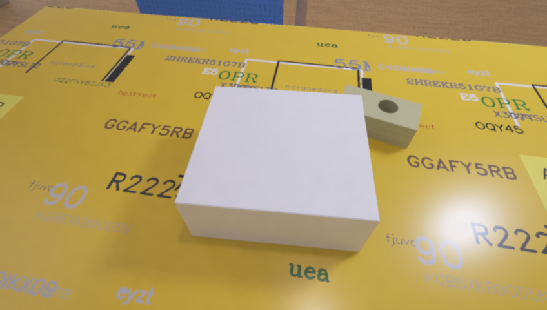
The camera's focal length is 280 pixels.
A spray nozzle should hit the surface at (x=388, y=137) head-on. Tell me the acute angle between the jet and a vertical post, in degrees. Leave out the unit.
90
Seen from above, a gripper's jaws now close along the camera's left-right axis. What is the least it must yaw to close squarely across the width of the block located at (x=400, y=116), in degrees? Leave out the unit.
66
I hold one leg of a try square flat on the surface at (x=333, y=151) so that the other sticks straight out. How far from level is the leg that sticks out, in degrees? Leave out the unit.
90
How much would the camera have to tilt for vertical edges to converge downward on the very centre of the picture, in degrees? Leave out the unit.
38
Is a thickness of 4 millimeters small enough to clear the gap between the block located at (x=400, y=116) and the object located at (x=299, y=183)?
yes
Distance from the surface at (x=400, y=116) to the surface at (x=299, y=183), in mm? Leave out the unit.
181
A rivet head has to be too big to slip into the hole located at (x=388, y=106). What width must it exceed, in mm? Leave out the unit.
25
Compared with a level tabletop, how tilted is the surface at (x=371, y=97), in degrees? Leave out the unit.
0
